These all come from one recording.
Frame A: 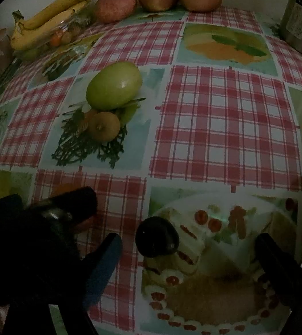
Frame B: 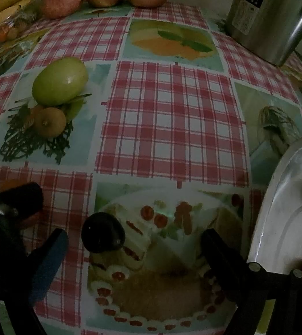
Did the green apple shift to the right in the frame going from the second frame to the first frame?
yes
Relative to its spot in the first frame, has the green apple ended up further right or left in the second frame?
left
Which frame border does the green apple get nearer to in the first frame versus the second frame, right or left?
right
